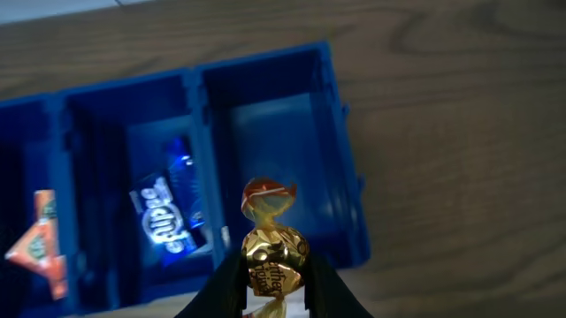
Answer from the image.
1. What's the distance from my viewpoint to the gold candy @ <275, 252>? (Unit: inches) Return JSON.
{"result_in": 4}
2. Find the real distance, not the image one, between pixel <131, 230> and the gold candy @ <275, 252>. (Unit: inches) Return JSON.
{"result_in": 8}
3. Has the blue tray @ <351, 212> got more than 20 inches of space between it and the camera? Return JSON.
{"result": false}
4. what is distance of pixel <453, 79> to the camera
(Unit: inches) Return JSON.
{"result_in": 11}
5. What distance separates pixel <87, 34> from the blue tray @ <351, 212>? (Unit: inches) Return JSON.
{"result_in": 13}
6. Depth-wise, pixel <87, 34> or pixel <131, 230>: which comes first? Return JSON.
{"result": "pixel <131, 230>"}
